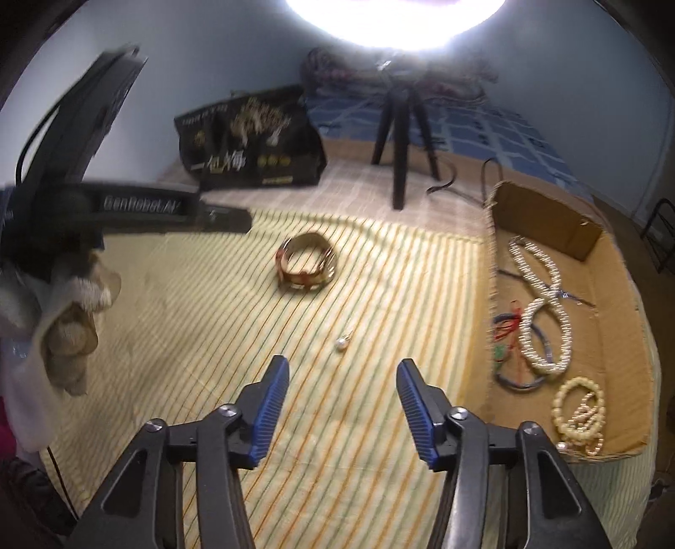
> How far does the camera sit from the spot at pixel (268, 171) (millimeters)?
341 millimeters
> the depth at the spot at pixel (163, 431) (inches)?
2.4 inches
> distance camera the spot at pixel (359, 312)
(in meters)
0.216 meters
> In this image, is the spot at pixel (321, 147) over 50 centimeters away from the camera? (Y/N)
N
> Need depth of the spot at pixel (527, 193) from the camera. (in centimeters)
22.0 centimeters
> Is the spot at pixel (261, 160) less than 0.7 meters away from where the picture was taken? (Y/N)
Y
